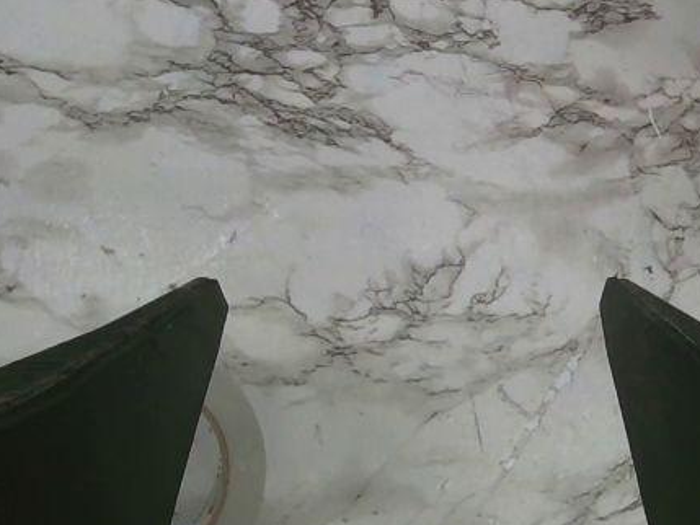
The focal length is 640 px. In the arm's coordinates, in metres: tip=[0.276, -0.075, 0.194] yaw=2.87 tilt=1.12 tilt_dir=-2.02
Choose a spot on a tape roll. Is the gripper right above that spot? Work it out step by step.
Tape roll: pixel (224, 481)
Spot straight below the gripper: (304, 324)
Error right in the image ≈ -0.035 m
Error up in the image ≈ -0.065 m
Image right, in the arm's axes = (cos(yaw), sin(yaw)) = (cos(2.87), sin(2.87)) = (-0.963, 0.268)
Image up, in the arm's axes = (-sin(yaw), cos(yaw)) = (-0.268, -0.963)
Move = error right × image right + error up × image up = -0.035 × (-0.963, 0.268) + (-0.065) × (-0.268, -0.963) = (0.051, 0.053) m
New position = tip + move = (0.276, -0.075) + (0.051, 0.053) = (0.327, -0.022) m
Distance to move = √(0.051² + 0.053²) = 0.074 m
Lined up (within 0.02 m)? 0.074 ≥ 0.02, so no
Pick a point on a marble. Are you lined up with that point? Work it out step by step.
Marble: pixel (266, 66)
Spot straight below the gripper: (304, 324)
Error right in the image ≈ -0.026 m
Error up in the image ≈ 0.132 m
Image right, in the arm's axes = (cos(yaw), sin(yaw)) = (cos(2.87), sin(2.87)) = (-0.963, 0.268)
Image up, in the arm's axes = (-sin(yaw), cos(yaw)) = (-0.268, -0.963)
Move = error right × image right + error up × image up = -0.026 × (-0.963, 0.268) + 0.132 × (-0.268, -0.963) = (-0.010, -0.134) m
New position = tip + move = (0.276, -0.075) + (-0.010, -0.134) = (0.266, -0.209) m
Distance to move = √((-0.010)² + (-0.134)²) = 0.134 m
Lined up (within 0.02 m)? 0.134 ≥ 0.02, so no
